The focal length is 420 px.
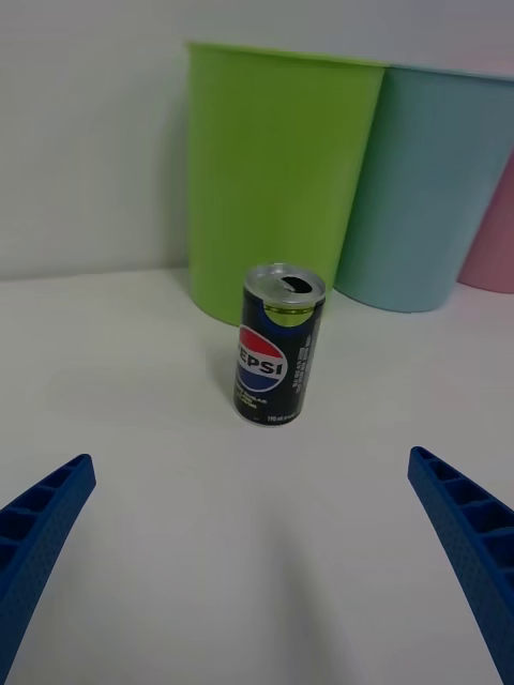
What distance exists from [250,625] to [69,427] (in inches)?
6.72

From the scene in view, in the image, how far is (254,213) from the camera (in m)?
0.339

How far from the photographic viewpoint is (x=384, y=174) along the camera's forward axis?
0.389 metres

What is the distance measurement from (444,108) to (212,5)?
0.738 feet

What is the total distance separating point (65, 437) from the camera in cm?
27.6

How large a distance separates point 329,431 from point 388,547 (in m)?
0.088

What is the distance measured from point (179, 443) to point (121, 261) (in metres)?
0.272

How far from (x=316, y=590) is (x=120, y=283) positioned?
0.362 m

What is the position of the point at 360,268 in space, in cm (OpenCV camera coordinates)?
(11.2, -8.2, 44.9)

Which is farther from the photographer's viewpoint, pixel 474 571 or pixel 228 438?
pixel 228 438

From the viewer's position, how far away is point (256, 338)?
263mm

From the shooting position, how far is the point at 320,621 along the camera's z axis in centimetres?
19.5

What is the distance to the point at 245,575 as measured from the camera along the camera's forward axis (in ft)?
0.688

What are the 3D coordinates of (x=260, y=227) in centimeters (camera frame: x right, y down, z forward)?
(0.4, -9.6, 34.5)

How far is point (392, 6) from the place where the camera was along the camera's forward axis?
1.393 ft

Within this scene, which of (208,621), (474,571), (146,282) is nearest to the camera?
(474,571)

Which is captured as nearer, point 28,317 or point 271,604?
point 271,604

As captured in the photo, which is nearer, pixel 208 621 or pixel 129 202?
pixel 208 621

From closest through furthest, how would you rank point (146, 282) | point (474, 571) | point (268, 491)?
1. point (474, 571)
2. point (268, 491)
3. point (146, 282)

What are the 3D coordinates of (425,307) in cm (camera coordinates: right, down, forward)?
(18.7, -4.1, 46.0)

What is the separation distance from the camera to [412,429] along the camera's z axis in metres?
0.307

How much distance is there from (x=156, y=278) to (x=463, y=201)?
0.322 m

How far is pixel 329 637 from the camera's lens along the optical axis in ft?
0.621
